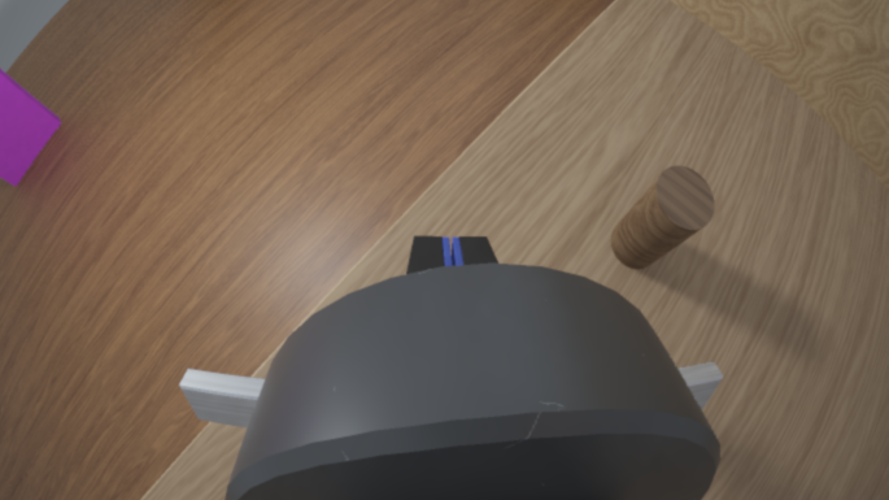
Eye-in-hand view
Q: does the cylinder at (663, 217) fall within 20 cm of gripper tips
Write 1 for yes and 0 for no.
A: 1
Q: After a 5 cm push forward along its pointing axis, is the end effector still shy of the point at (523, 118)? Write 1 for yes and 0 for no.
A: 1
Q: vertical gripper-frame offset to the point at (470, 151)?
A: 0.4 cm up.
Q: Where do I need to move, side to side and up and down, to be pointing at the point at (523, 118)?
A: 5.3 cm right and 2.2 cm up.
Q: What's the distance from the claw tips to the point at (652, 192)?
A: About 9.2 cm.
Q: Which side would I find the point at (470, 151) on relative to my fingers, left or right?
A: Right.
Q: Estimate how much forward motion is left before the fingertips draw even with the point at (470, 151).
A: About 10.9 cm.
